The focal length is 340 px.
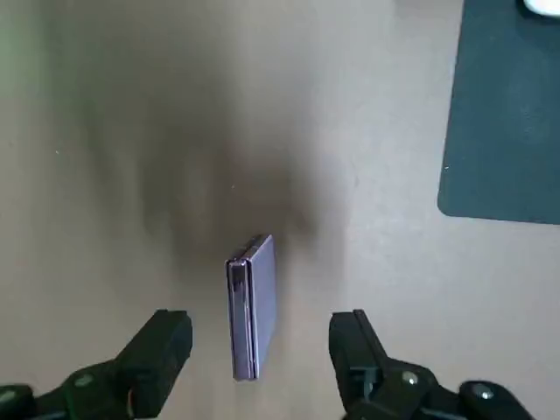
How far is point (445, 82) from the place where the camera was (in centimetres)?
24.7

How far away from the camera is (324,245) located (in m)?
0.271

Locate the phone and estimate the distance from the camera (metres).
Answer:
(253,301), 0.192 metres

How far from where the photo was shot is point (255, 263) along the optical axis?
7.76 inches

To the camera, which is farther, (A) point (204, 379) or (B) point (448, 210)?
(A) point (204, 379)

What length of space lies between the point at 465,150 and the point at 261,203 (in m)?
0.159

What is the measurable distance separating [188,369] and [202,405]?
0.036 meters

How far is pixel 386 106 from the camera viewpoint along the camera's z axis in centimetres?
25.3

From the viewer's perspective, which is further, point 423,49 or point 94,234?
point 94,234

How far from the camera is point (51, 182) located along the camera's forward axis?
0.289 metres

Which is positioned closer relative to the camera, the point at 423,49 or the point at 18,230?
the point at 423,49

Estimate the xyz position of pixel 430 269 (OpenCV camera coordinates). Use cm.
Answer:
(11.6, 4.4, 26.5)

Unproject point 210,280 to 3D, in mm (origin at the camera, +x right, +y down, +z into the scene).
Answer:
(-61, 56, 284)

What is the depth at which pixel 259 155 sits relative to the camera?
0.267 metres

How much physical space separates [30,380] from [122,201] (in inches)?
7.81

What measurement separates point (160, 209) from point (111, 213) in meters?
0.044

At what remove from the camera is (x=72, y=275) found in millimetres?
298

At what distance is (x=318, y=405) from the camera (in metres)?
0.288
